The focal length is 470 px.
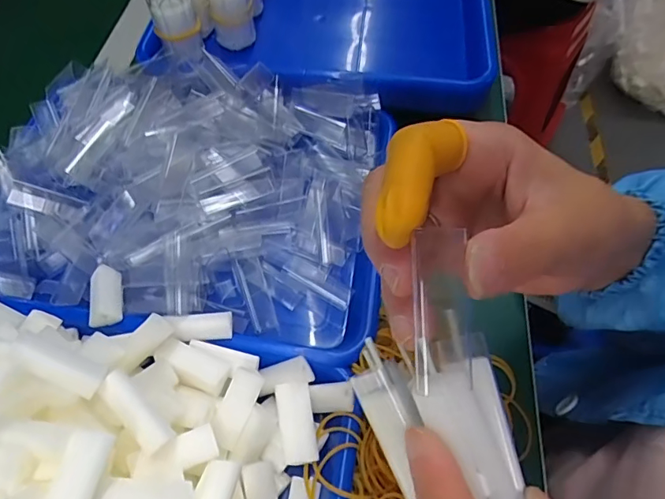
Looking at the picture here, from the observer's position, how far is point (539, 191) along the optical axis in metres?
0.19

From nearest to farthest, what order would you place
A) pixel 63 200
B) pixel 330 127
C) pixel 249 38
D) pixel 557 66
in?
1. pixel 63 200
2. pixel 330 127
3. pixel 249 38
4. pixel 557 66

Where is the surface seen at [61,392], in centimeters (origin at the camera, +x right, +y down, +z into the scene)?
(-13.9, 7.3, 22.8)

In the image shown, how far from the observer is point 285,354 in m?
0.30

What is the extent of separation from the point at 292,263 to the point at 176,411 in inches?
5.54

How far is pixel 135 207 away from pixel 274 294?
4.98 inches

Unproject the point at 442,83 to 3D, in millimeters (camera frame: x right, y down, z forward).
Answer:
(96, -146, 420)

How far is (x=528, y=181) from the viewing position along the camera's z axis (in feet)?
0.61

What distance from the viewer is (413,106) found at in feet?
1.47

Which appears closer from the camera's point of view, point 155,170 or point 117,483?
point 117,483

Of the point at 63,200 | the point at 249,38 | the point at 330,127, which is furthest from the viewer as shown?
the point at 249,38

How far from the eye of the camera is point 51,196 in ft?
1.12

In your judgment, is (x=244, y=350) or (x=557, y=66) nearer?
(x=244, y=350)

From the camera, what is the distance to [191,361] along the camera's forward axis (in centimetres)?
28.0

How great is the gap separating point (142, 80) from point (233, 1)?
128 mm

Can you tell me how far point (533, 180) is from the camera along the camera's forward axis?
188 mm

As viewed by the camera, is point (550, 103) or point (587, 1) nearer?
point (587, 1)

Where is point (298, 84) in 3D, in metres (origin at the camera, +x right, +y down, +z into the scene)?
(-0.031, -0.147, 0.417)

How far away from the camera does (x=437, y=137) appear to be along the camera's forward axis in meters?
0.17

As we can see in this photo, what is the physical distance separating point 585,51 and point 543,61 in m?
0.50

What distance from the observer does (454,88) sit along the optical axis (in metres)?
0.42

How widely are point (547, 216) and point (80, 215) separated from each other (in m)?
0.32

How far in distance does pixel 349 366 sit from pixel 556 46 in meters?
1.14
